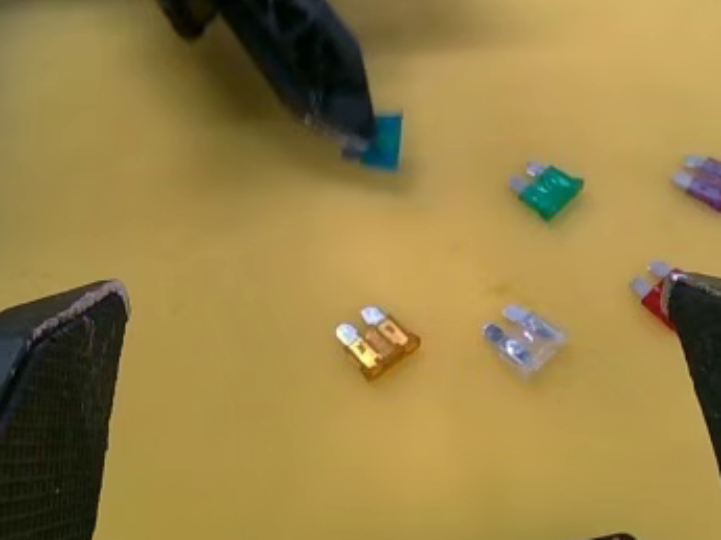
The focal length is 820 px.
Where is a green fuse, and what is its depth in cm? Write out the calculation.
Pixel: (550, 189)
Edge pixels: (526, 165), (565, 203)
Span in pixels = √((565 − 526)² + (203 − 165)²) = 54 px
Real span ≈ 1.8 cm
Distance from the camera = focal length × real span ÷ span in pixels = 820 × 1.8 ÷ 54 = 27.3 cm
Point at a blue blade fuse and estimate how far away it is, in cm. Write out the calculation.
Pixel: (527, 342)
Edge pixels: (504, 315), (548, 360)
Span in pixels = √((548 − 504)² + (360 − 315)²) = 63 px
Real span ≈ 1.7 cm
Distance from the camera = focal length × real span ÷ span in pixels = 820 × 1.7 ÷ 63 = 22.1 cm
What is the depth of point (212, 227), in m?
0.260
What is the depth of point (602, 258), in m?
0.255
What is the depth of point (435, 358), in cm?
23.3
